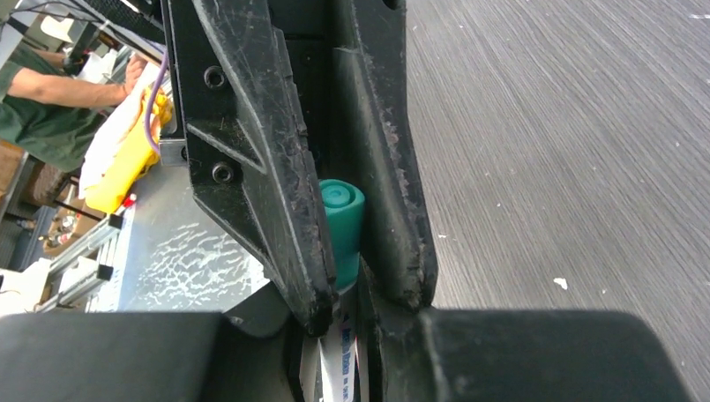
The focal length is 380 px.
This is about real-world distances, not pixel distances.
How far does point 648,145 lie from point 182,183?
672 mm

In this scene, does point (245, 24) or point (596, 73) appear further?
point (596, 73)

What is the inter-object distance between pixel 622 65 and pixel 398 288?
1.171 feet

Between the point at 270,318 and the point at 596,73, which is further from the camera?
the point at 596,73

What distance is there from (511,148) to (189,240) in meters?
0.491

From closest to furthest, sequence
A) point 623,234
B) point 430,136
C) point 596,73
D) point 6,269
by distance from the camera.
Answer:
point 623,234 < point 596,73 < point 430,136 < point 6,269

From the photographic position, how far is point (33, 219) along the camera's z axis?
3.466 metres

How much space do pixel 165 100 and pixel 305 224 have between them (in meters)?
0.866

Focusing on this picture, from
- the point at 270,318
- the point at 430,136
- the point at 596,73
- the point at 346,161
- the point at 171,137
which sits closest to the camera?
the point at 270,318

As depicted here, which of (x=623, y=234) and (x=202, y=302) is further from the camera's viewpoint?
(x=202, y=302)

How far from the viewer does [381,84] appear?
8.9 cm

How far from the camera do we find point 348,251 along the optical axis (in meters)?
0.097

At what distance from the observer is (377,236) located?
0.285 feet

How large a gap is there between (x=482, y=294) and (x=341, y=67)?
26.6 cm

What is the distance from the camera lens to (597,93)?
0.331 metres

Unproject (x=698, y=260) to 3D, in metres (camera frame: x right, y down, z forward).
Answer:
(0.223, 0.039, 0.251)

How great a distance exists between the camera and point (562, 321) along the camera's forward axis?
3.4 centimetres

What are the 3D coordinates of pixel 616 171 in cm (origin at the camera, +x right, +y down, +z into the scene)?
(20.3, -2.3, 30.0)

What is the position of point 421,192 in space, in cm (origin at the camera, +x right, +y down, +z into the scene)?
(1.4, -0.2, 8.1)

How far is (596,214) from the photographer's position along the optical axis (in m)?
0.295

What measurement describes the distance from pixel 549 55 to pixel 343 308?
36.8 cm

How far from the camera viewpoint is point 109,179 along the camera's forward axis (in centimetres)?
75.8

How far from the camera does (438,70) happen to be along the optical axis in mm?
448
